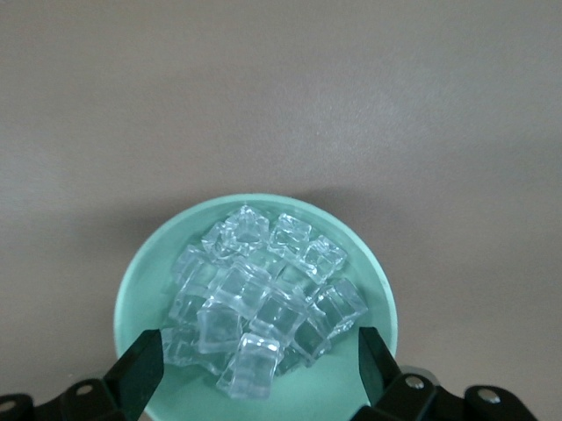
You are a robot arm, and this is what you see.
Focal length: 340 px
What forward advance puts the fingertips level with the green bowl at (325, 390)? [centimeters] 1.0 cm
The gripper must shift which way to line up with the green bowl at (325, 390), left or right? Right
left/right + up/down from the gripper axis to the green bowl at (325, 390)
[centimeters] 3.3 cm to the right, 3.6 cm down
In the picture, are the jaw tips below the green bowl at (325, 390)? No
